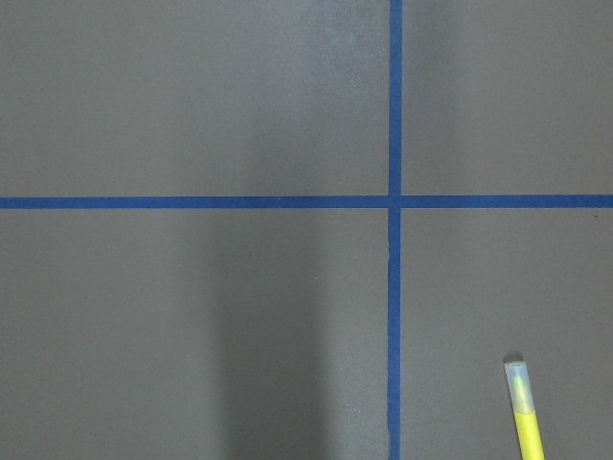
The range from the camera to the yellow pen at (x=524, y=411) is 33.0 centimetres.
The straight-line distance between the yellow pen at (x=524, y=411) and the spot at pixel (x=198, y=410) is 25.7 centimetres.
The real-world distance between the spot at pixel (x=149, y=295) and the spot at pixel (x=312, y=19) is approximately 26.8 centimetres.
A straight line from the spot at pixel (x=214, y=51) to the spot at pixel (x=426, y=126) would be 18.8 centimetres long.
